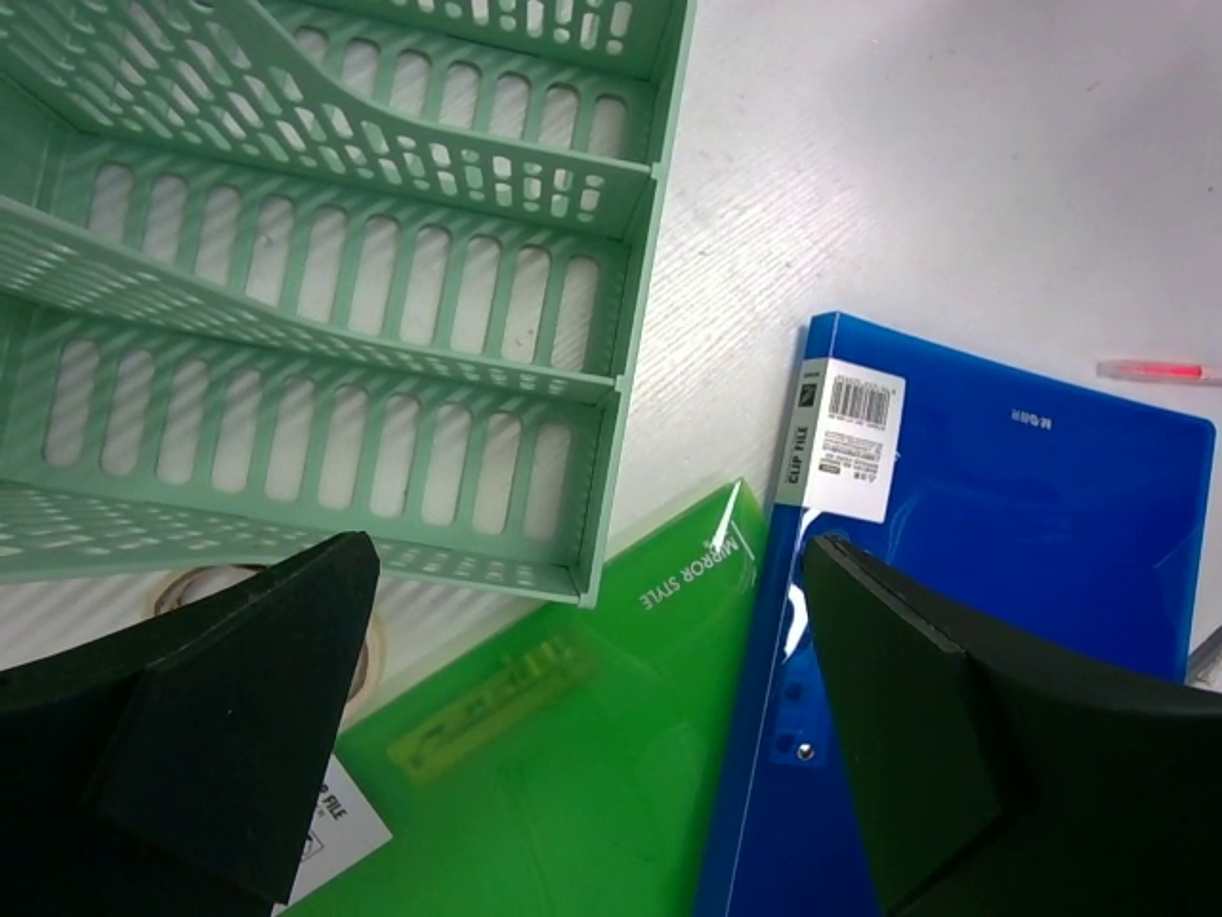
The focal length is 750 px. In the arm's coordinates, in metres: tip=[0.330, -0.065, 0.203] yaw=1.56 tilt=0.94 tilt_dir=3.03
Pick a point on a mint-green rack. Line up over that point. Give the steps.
Mint-green rack: at (329, 243)
Spot straight below the gripper: (551, 523)
Offset right in the image ≈ -0.100 m
Offset up in the image ≈ 0.129 m
Image right, in the arm's axes = (cos(yaw), sin(yaw)) = (cos(1.56), sin(1.56)) = (0.011, 1.000)
Image up, in the arm's axes = (-sin(yaw), cos(yaw)) = (-1.000, 0.011)
Move = offset right · image right + offset up · image up = -0.100 · (0.011, 1.000) + 0.129 · (-1.000, 0.011) = (-0.130, -0.099) m
Goal = tip + move = (0.330, -0.065) + (-0.130, -0.099) = (0.200, -0.164) m
Distance to move = √((-0.130)² + (-0.099)²) = 0.163 m
Already lined up (within 0.02 m)? 0.163 ≥ 0.02, so no
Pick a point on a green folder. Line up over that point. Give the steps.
Green folder: at (541, 782)
Spot straight below the gripper: (551, 523)
Offset right in the image ≈ -0.006 m
Offset up in the image ≈ -0.120 m
Image right, in the arm's axes = (cos(yaw), sin(yaw)) = (cos(1.56), sin(1.56)) = (0.011, 1.000)
Image up, in the arm's axes = (-sin(yaw), cos(yaw)) = (-1.000, 0.011)
Move = offset right · image right + offset up · image up = -0.006 · (0.011, 1.000) + (-0.120) · (-1.000, 0.011) = (0.120, -0.007) m
Goal = tip + move = (0.330, -0.065) + (0.120, -0.007) = (0.450, -0.072) m
Distance to move = √(0.120² + (-0.007)²) = 0.120 m
Already lined up (within 0.02 m)? 0.120 ≥ 0.02, so no
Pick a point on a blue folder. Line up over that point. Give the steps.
Blue folder: at (1045, 505)
Spot straight below the gripper: (551, 523)
Offset right in the image ≈ 0.248 m
Offset up in the image ≈ 0.006 m
Image right, in the arm's axes = (cos(yaw), sin(yaw)) = (cos(1.56), sin(1.56)) = (0.011, 1.000)
Image up, in the arm's axes = (-sin(yaw), cos(yaw)) = (-1.000, 0.011)
Move = offset right · image right + offset up · image up = 0.248 · (0.011, 1.000) + 0.006 · (-1.000, 0.011) = (-0.003, 0.248) m
Goal = tip + move = (0.330, -0.065) + (-0.003, 0.248) = (0.327, 0.183) m
Distance to move = √((-0.003)² + 0.248²) = 0.248 m
Already lined up (within 0.02 m)? 0.248 ≥ 0.02, so no
